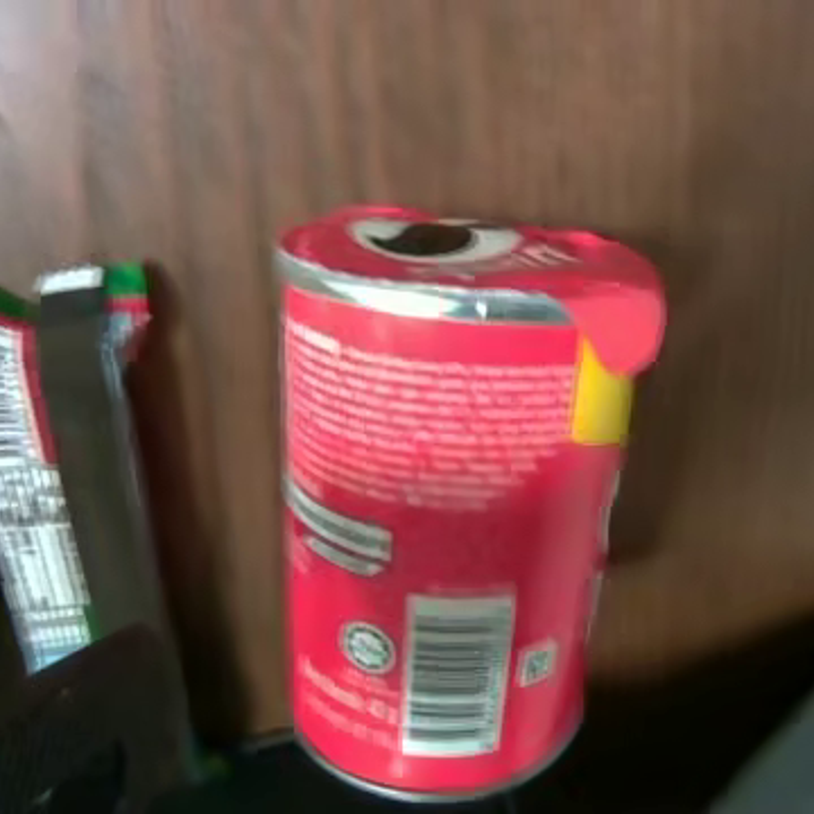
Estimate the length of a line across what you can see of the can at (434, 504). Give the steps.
Actual span ≈ 6.0 cm
Edges: (286, 504), (611, 504)
Span in the image = 611 - 286 = 325 px
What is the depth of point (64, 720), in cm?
7.4
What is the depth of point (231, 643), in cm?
19.6
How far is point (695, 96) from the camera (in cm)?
17.2
